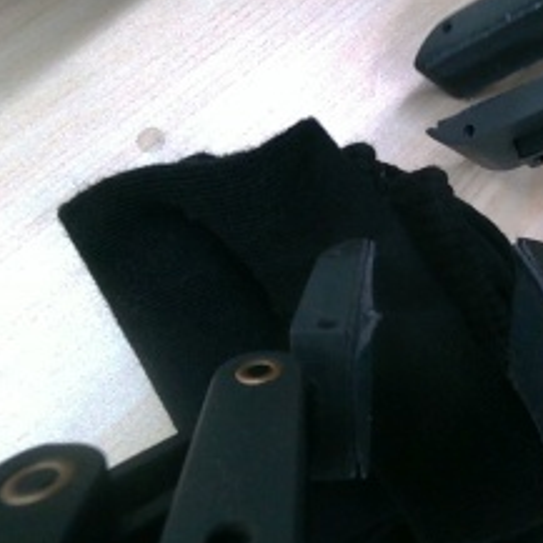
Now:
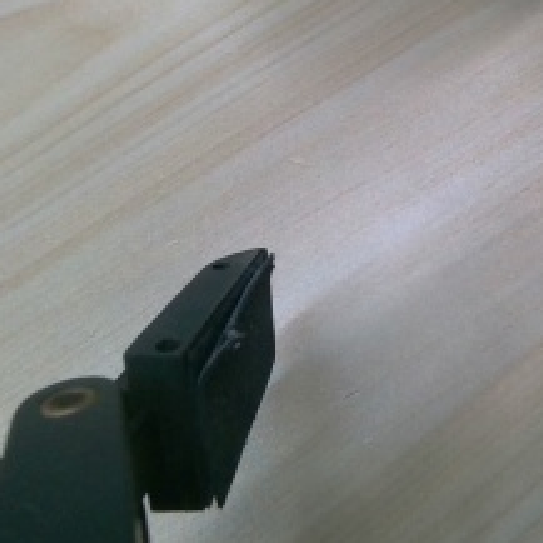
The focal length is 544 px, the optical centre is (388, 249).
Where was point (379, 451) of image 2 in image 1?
out of view
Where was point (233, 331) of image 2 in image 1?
on the gripper
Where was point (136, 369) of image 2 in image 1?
on the gripper
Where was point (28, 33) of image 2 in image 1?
out of view
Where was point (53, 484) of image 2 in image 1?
on the gripper
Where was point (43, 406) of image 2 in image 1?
on the gripper
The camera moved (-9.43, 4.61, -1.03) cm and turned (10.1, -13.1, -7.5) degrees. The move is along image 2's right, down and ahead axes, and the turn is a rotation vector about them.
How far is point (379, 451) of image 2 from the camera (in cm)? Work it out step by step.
In image 1: out of view, so can't triangulate
Depth by eye: about 11.8 cm
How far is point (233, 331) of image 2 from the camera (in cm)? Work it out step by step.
In image 1: it moves with the camera, so can't triangulate
Depth by eye: about 8.1 cm
